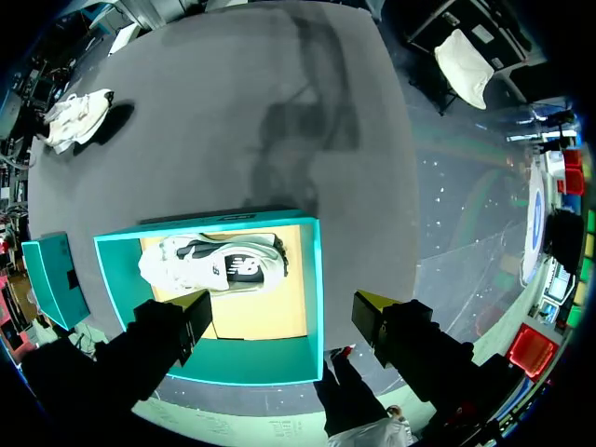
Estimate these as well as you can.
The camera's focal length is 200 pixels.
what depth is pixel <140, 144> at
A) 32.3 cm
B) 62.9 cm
A)
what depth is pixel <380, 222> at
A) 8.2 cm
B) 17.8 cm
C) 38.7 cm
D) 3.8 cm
C)
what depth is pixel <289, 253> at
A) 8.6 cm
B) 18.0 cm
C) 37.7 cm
C)
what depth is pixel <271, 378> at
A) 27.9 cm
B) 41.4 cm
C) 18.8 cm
A)
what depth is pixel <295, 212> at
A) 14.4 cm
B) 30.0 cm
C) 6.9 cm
B)
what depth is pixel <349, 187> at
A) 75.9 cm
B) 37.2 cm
B)
